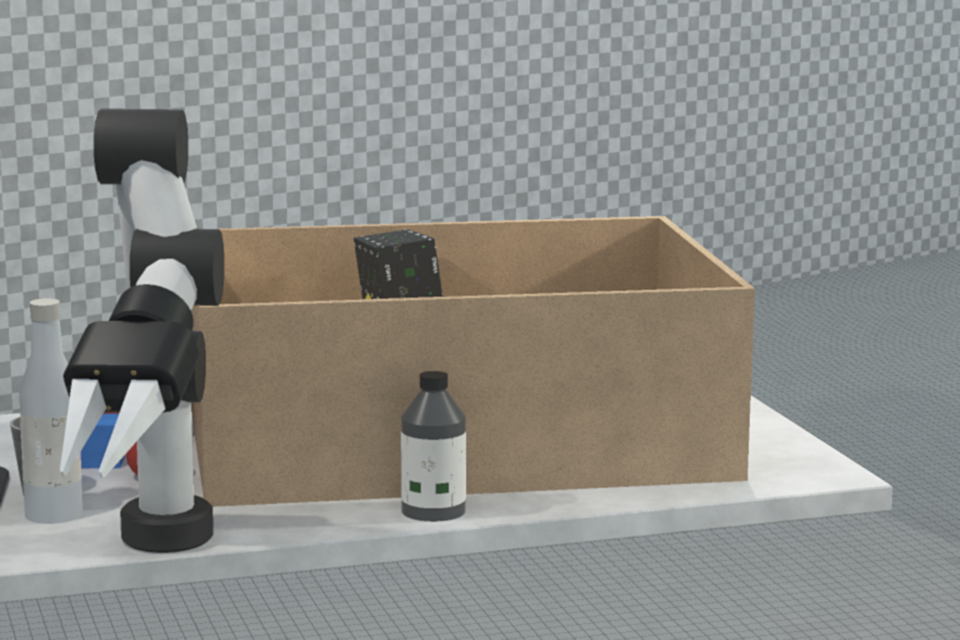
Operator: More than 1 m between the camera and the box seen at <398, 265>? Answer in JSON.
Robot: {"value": true}
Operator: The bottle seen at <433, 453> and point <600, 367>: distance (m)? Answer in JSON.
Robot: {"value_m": 0.22}
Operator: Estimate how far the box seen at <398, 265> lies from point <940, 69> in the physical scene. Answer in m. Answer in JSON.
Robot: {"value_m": 4.90}
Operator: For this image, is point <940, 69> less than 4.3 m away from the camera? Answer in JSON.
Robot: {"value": false}
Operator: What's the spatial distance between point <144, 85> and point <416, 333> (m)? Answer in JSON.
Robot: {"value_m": 3.20}
